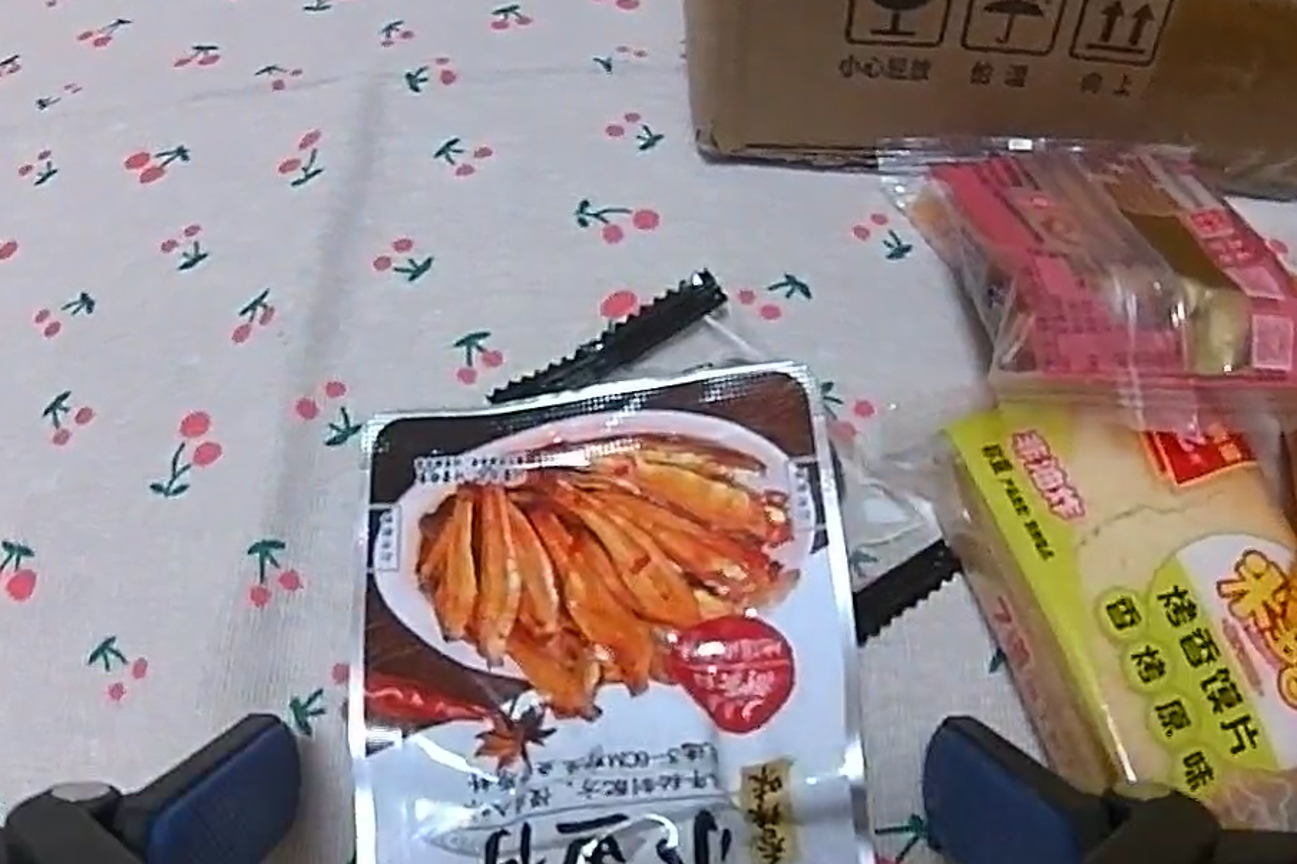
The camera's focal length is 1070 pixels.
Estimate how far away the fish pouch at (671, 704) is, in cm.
16.3
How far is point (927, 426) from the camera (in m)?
0.187
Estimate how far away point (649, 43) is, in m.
0.253
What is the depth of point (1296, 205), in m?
0.225
